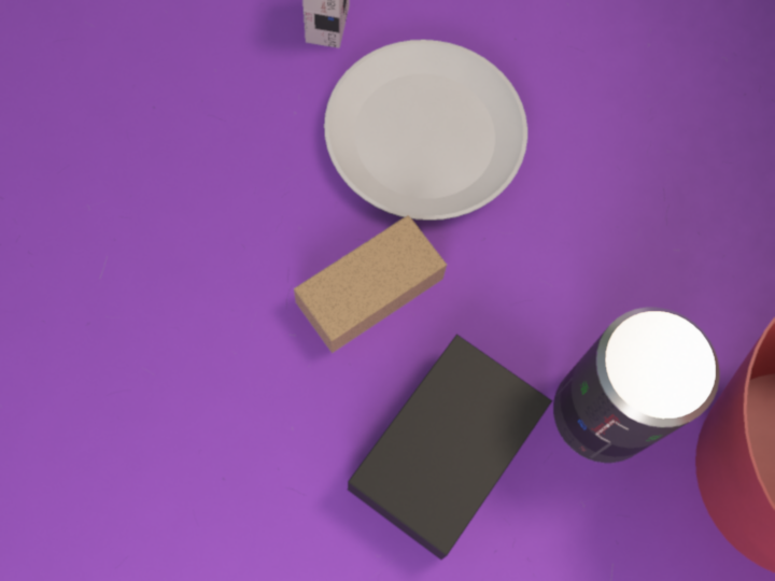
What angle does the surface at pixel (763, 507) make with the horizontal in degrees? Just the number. 81
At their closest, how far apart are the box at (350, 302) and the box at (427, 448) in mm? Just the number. 43
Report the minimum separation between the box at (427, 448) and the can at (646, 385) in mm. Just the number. 7
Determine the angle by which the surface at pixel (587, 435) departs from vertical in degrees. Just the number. 0
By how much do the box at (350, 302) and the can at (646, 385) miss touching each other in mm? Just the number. 104
